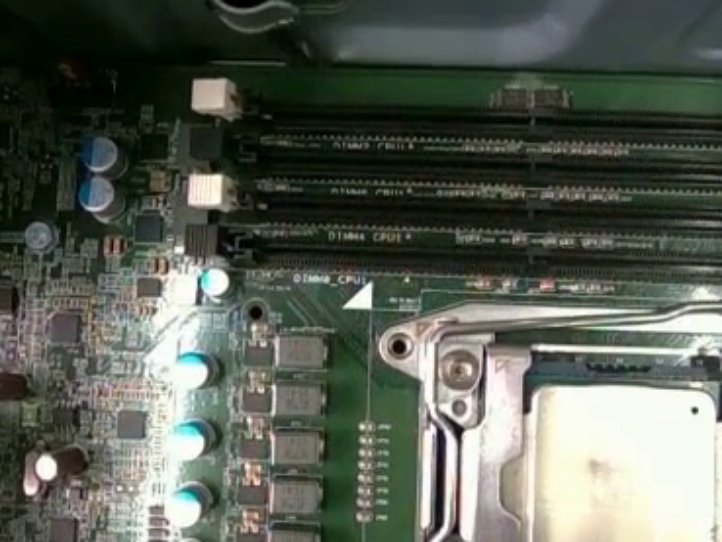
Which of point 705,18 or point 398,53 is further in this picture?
point 398,53

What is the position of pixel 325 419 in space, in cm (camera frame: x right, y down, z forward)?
(-0.8, 3.3, 16.9)

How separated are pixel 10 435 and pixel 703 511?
5.91 inches

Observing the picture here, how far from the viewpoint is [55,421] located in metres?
0.169

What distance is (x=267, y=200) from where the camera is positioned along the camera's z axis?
0.561 feet

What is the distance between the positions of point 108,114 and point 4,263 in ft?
0.137

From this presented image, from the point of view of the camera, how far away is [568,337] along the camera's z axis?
0.169 meters

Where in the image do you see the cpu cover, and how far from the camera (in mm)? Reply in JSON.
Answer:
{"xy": [484, 474], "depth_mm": 162}

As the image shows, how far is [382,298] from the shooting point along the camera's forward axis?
173 millimetres

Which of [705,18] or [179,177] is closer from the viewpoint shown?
[705,18]

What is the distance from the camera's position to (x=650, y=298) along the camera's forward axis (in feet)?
0.560

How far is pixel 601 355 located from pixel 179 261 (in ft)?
0.313

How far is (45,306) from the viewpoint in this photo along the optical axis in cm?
17.3

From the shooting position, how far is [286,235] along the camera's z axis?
0.173 meters

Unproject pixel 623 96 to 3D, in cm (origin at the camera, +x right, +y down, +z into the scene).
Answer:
(5.8, -3.9, 17.7)

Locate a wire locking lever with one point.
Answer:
(613, 314)

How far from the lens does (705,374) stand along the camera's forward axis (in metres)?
0.165

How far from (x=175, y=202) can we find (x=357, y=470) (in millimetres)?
73
